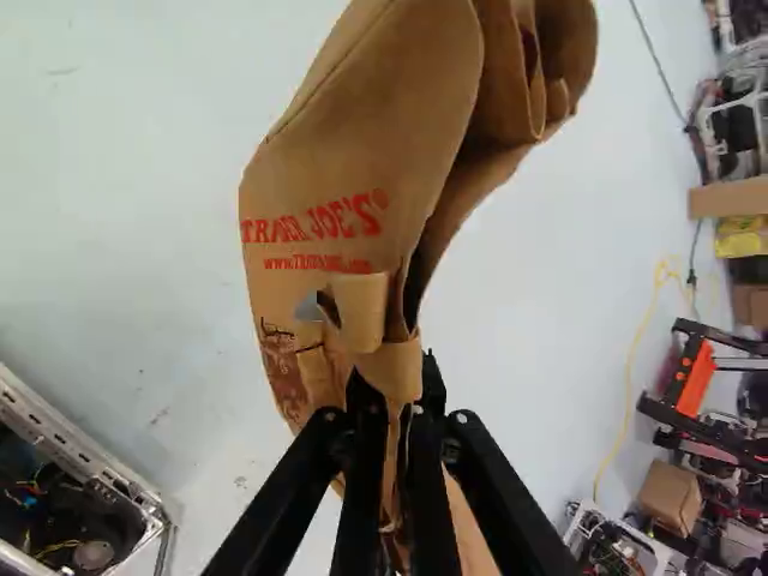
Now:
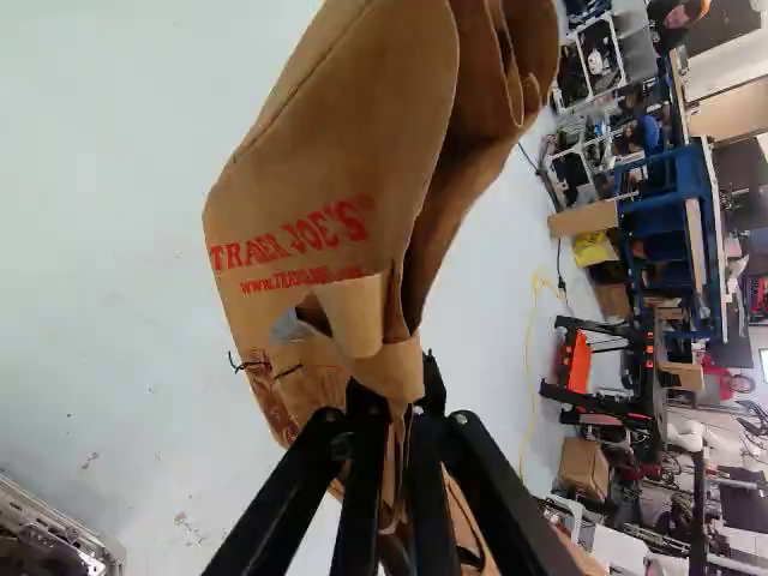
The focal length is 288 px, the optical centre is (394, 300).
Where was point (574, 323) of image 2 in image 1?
[698, 329]
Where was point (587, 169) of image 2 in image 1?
[759, 130]
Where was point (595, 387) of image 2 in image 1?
[707, 409]
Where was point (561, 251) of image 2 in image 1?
[699, 236]
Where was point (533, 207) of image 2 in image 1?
[674, 173]
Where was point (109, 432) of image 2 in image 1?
[179, 390]
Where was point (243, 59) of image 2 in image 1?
out of view
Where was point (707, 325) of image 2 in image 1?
out of view
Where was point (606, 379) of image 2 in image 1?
[723, 402]
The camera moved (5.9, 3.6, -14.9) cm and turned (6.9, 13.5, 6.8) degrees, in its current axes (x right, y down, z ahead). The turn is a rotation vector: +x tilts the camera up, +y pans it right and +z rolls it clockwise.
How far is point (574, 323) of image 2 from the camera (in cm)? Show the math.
Same point in image 1: (698, 329)
Lens distortion: too large to triangulate
Estimated depth: about 238.7 cm
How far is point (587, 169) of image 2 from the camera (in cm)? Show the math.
Same point in image 1: (759, 130)
Lens distortion: too large to triangulate
Estimated depth: about 235.2 cm
